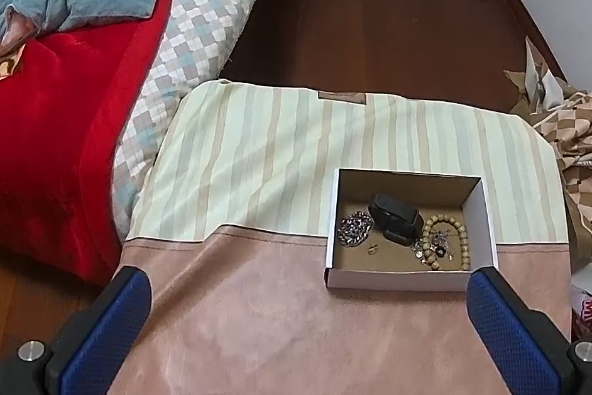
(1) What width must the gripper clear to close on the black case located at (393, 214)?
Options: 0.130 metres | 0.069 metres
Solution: 0.069 metres
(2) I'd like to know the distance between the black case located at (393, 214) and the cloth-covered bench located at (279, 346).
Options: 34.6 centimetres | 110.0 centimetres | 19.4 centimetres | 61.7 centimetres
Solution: 19.4 centimetres
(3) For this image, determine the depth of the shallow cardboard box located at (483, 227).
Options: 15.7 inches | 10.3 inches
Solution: 15.7 inches
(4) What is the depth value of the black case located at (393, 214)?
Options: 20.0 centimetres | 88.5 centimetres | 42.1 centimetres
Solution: 42.1 centimetres
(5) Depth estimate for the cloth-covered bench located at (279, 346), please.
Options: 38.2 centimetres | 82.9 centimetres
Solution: 38.2 centimetres
